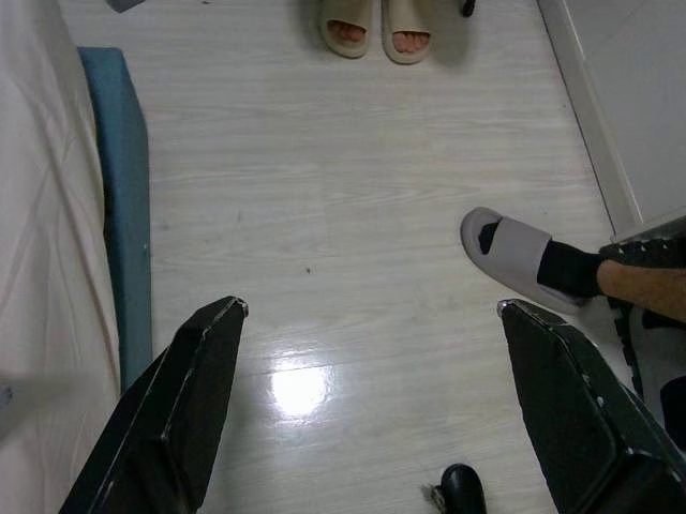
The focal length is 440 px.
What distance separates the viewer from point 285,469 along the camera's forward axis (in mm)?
668

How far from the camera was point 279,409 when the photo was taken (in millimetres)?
692

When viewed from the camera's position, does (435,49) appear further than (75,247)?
Yes

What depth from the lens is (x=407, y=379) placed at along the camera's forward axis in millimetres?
739

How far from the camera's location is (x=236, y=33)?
2.915 ft

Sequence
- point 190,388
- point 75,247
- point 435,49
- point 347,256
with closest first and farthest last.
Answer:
point 190,388 < point 75,247 < point 347,256 < point 435,49

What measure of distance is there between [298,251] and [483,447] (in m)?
0.457

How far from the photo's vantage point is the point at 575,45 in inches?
36.22

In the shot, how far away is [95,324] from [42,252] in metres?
0.086

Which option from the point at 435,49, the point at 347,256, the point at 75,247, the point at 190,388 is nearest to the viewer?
the point at 190,388

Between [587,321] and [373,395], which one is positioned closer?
[373,395]

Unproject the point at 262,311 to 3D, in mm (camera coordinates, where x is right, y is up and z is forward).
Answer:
(-141, -91, 734)

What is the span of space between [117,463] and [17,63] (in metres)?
0.419

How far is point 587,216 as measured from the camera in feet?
2.950

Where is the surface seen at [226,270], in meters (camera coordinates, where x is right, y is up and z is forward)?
(-0.204, -0.023, 0.744)

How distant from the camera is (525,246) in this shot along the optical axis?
0.776 m

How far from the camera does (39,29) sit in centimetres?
39.2

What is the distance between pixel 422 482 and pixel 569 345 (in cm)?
70.7

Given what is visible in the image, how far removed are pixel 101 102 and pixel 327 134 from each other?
40.6 centimetres

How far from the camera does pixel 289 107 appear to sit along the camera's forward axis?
0.859 m

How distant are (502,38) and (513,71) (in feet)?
0.297

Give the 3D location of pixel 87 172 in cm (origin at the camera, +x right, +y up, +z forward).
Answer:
(-24.9, 8.1, 41.6)

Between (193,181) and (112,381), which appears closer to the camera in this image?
(112,381)
